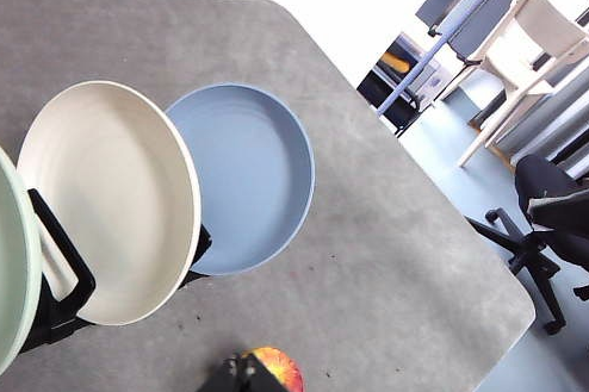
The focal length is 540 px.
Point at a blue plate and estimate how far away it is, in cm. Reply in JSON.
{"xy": [249, 145], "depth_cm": 57.1}
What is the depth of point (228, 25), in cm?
94.9
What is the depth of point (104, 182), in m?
0.475
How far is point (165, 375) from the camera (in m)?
0.515
